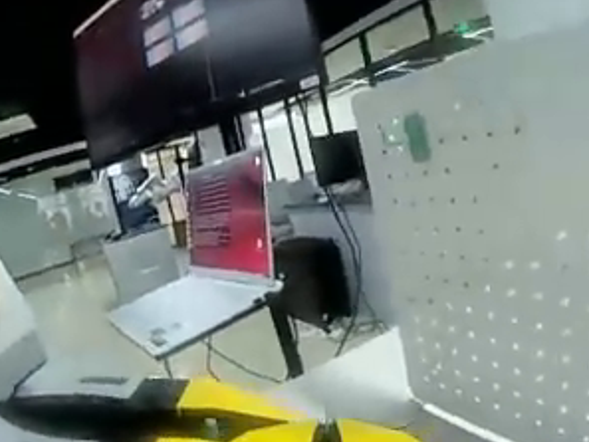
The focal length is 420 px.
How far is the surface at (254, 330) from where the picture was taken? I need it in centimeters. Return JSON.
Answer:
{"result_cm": 301.1}
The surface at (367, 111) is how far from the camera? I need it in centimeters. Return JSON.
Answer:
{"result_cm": 40.6}
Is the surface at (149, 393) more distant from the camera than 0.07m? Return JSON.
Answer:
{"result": true}
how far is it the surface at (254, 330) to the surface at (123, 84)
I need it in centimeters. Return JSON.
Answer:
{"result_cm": 248.0}
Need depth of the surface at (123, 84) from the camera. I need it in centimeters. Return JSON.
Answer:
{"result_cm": 78.0}
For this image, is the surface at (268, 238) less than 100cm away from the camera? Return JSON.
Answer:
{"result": true}
